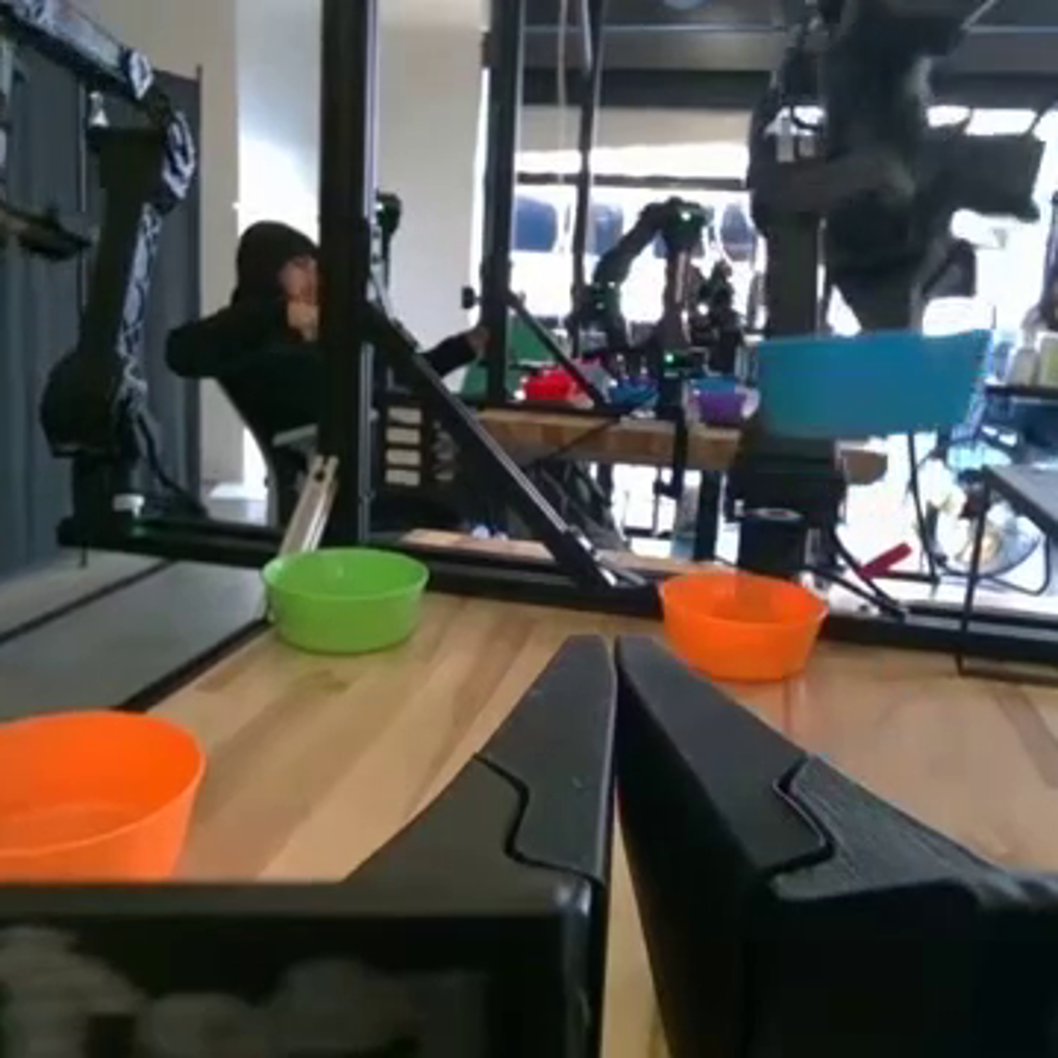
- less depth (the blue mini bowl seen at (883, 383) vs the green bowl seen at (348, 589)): the blue mini bowl
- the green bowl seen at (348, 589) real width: 0.106 meters
